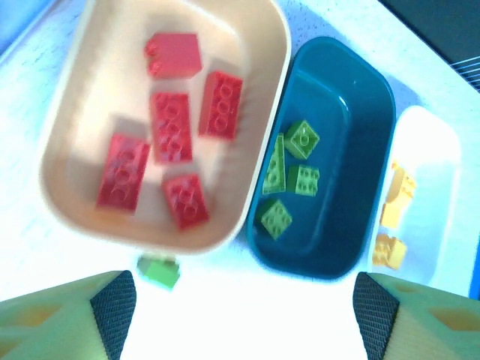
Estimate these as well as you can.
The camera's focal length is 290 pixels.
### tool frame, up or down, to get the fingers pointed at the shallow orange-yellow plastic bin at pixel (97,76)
Go up.

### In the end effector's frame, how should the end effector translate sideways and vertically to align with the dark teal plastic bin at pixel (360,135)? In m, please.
It's 0.150 meters to the right and 0.048 meters down in the gripper's frame.

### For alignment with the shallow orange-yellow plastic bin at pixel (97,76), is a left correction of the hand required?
Yes.

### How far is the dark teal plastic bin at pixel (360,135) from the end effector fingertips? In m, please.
Looks like 0.337 meters.

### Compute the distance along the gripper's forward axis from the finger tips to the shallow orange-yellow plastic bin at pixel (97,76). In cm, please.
About 19.3 centimeters, forward only.

